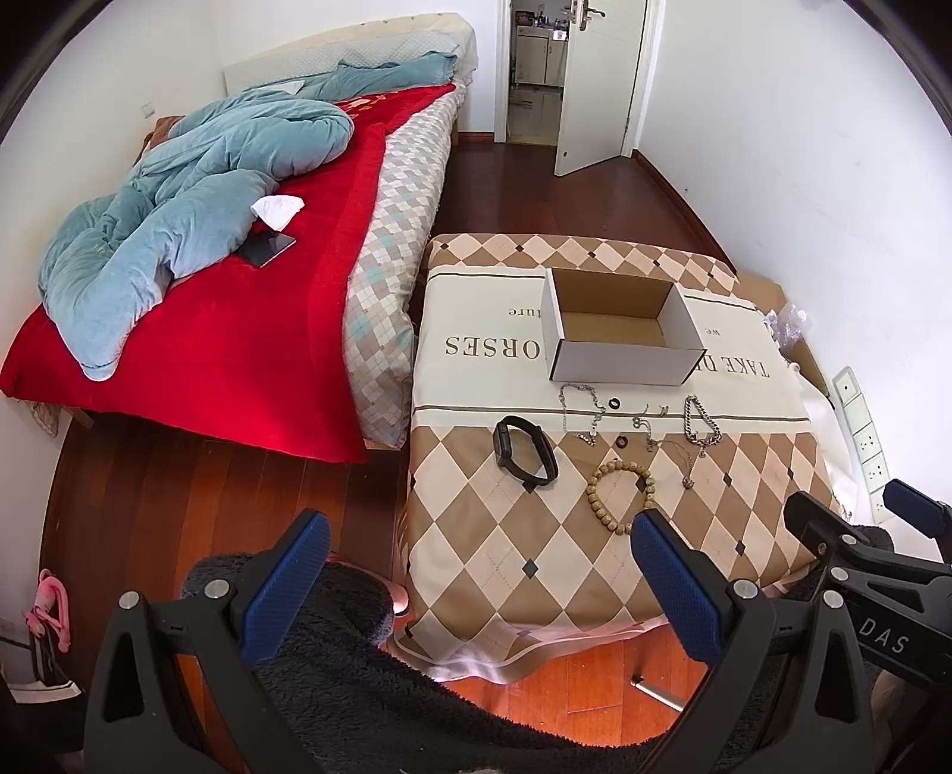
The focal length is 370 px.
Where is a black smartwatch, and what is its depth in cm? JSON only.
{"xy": [500, 436], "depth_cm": 34.7}
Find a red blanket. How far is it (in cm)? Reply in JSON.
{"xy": [239, 356], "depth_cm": 46.0}
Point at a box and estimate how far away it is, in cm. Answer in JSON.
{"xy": [619, 328], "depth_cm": 46.4}
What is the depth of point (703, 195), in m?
1.30
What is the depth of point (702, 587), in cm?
6.6
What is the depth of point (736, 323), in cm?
48.6
